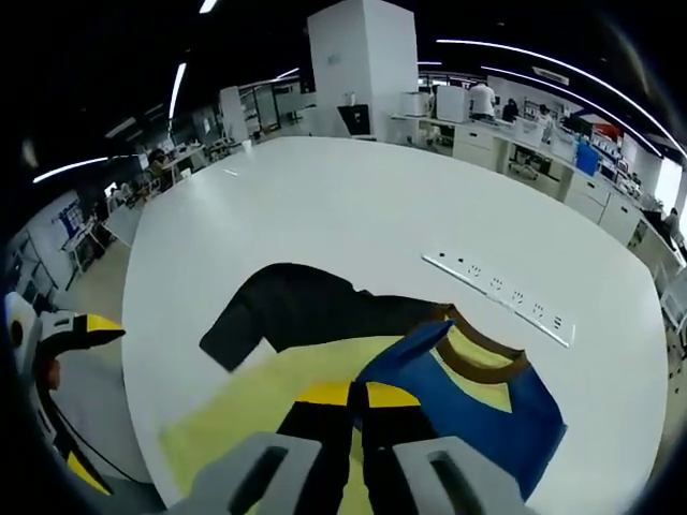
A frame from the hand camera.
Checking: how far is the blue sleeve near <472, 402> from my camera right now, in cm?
19.2 cm

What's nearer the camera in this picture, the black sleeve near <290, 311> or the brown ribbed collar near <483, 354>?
the brown ribbed collar

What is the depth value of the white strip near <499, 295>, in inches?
11.4 in

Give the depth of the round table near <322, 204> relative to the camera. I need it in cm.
52.2 cm

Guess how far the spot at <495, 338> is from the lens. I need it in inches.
9.7 in

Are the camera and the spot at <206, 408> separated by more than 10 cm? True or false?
true

